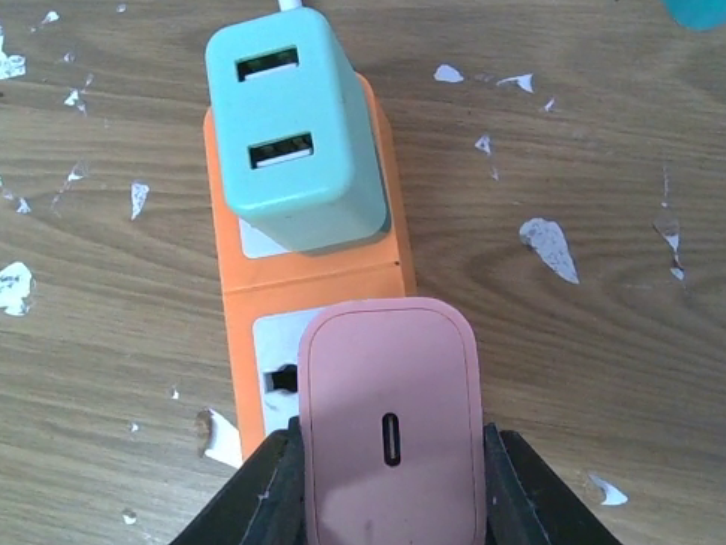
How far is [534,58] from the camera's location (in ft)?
0.58

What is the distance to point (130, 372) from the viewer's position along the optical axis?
0.641 ft

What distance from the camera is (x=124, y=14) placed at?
20.8 cm

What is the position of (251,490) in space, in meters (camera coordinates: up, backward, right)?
(-0.027, -0.073, -0.014)

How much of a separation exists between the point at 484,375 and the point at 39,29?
0.20 metres

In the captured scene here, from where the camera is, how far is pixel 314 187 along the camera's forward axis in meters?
0.11

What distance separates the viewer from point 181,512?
0.615 feet

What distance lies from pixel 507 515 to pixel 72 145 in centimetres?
19.6

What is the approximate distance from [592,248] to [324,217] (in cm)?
9.2

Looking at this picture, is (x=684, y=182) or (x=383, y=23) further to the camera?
(x=383, y=23)

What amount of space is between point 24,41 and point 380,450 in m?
0.21

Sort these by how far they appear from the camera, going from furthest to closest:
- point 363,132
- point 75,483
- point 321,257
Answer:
point 75,483 → point 321,257 → point 363,132

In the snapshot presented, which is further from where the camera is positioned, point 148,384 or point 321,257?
point 148,384

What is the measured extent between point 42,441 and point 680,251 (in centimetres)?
21.1

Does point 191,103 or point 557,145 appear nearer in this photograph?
point 557,145

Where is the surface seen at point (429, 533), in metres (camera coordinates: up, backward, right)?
(-0.038, -0.084, 0.010)

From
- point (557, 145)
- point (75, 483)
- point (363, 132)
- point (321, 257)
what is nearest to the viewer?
point (363, 132)

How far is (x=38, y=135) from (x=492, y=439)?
0.650ft

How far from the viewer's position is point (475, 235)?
17.6cm

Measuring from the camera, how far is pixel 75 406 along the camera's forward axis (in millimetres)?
198

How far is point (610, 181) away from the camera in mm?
170

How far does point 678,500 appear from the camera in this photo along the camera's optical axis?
0.519 feet

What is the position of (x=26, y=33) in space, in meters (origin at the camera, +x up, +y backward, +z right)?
(0.087, -0.216, -0.122)
